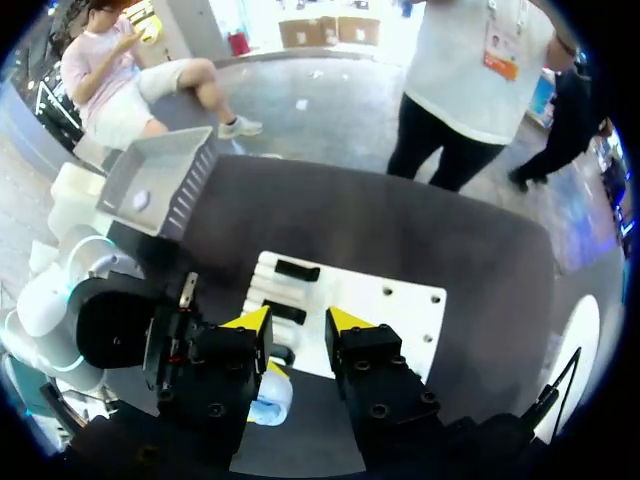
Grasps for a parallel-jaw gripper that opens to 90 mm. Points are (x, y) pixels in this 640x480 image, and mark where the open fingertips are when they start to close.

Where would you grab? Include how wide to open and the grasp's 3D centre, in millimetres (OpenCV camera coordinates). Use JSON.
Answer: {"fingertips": [[295, 287], [302, 259]], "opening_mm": 41, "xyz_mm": [-12, 56, 297]}

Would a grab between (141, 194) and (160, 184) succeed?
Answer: No

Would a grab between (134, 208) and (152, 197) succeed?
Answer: Yes

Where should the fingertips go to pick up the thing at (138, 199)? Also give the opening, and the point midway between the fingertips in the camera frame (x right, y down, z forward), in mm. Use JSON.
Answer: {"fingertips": [[135, 215], [151, 188]], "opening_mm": 79, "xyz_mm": [-405, -77, 403]}

